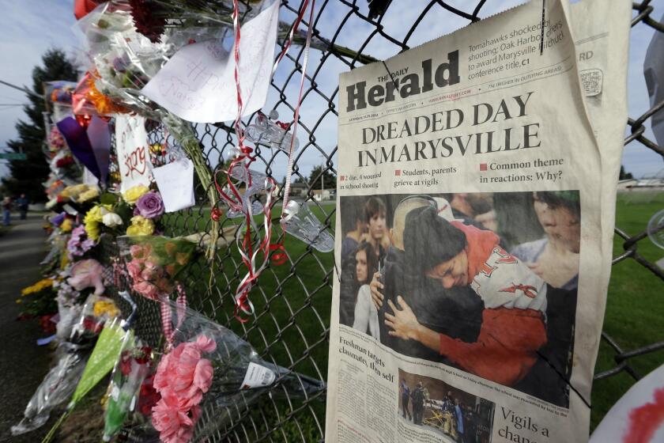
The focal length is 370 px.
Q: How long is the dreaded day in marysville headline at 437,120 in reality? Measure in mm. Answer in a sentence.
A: The true length of the dreaded day in marysville headline at 437,120, not its pixel size, is 212mm.
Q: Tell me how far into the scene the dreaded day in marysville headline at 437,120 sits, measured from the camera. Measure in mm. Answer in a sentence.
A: From the lens, the dreaded day in marysville headline at 437,120 is about 404mm away.
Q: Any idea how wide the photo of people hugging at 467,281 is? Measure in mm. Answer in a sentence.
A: Side to side, the width of the photo of people hugging at 467,281 is about 259mm.
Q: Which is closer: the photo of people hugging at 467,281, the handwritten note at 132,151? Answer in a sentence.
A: Out of the photo of people hugging at 467,281 and the handwritten note at 132,151, closest to the camera is the photo of people hugging.
